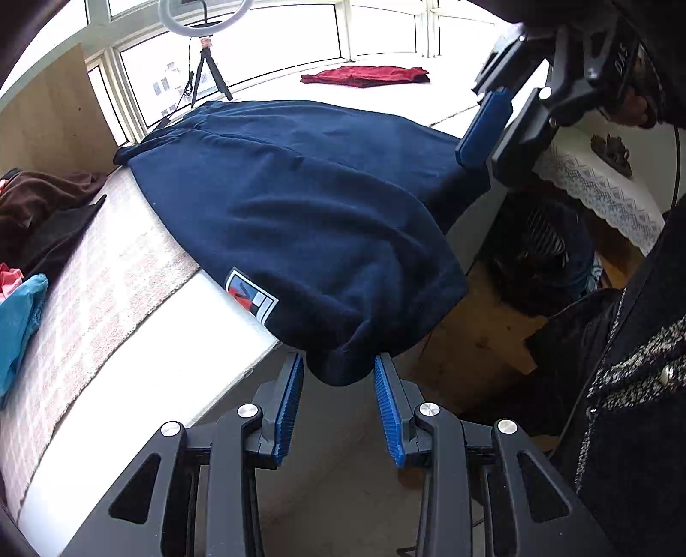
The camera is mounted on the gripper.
Could you check which is nearer to the camera, the surface at 441,138 or the surface at 435,281? -> the surface at 435,281
Say the depth of the surface at 399,269. -> 13.9 cm
How far back from the lens is the surface at 387,291? -> 13.1 cm
Nearer to camera: the surface at 133,342, or the surface at 426,429? -> the surface at 426,429
If I'm looking through this camera, how far away is the surface at 295,369? -> 10.4 cm
Please estimate how far the surface at 133,342 lies from the surface at 399,269. -> 18.8 cm
